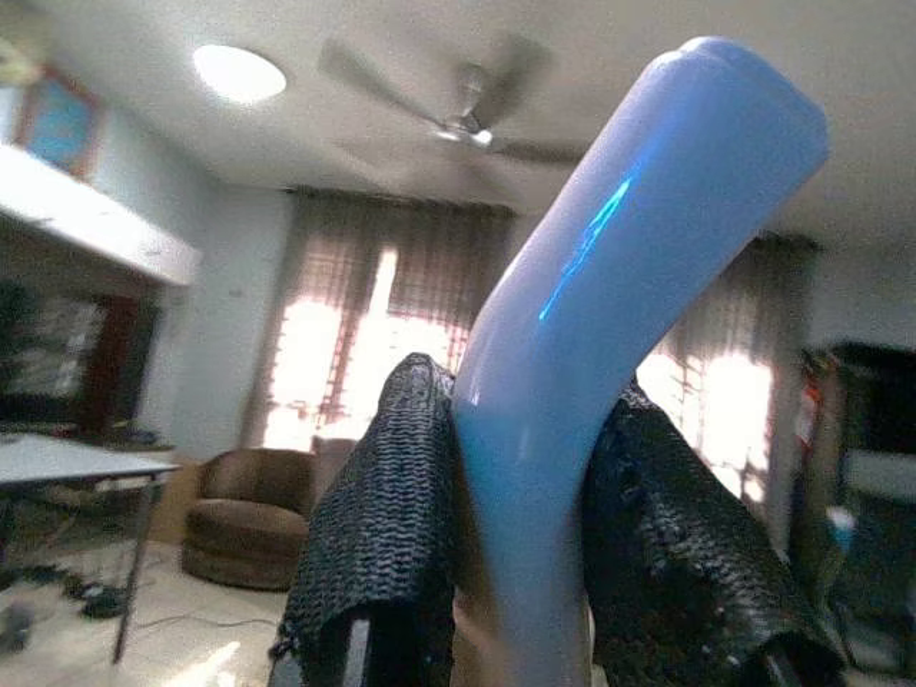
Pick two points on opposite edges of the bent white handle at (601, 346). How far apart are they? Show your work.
Physical size ~ 8.0 cm
Opposite edges: (494, 582), (739, 45)
Apparent size = sqrt((739 - 494)**2 + (582 - 45)**2) = 590 px
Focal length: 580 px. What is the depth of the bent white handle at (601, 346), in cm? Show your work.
Distance from the camera = focal length * physical size / apparent size = 580 * 8.0 / 590 = 7.9 cm
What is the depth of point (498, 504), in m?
0.077
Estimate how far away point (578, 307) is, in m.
0.074
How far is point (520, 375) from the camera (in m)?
0.076
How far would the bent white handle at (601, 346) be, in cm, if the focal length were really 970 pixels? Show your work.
Distance from the camera = focal length * physical size / apparent size = 970 * 8.0 / 590 = 13.2 cm
